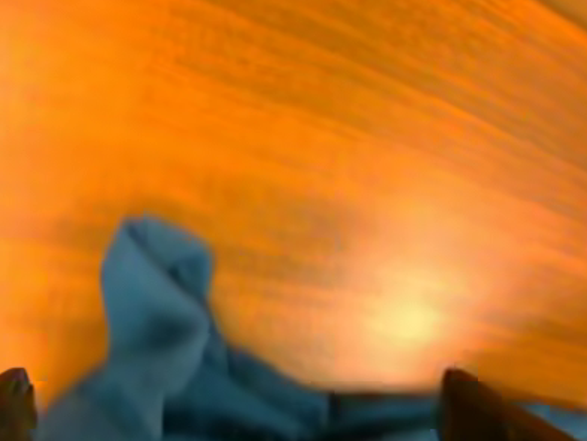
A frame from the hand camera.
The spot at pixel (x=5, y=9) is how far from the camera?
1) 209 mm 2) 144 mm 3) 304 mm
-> 1) 209 mm
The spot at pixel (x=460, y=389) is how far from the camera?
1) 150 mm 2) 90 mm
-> 2) 90 mm
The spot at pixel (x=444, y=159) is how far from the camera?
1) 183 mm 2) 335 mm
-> 2) 335 mm
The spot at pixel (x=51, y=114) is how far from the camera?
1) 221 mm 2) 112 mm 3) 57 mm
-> 1) 221 mm
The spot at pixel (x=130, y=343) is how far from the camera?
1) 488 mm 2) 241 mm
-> 2) 241 mm
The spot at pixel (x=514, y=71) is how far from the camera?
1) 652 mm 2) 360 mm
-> 2) 360 mm
